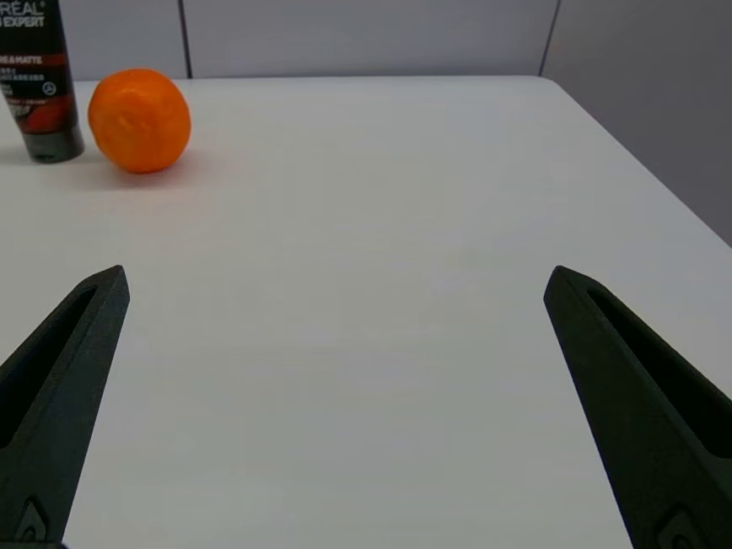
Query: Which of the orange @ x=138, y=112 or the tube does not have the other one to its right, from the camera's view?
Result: the orange
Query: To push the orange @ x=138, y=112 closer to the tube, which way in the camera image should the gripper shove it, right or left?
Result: left
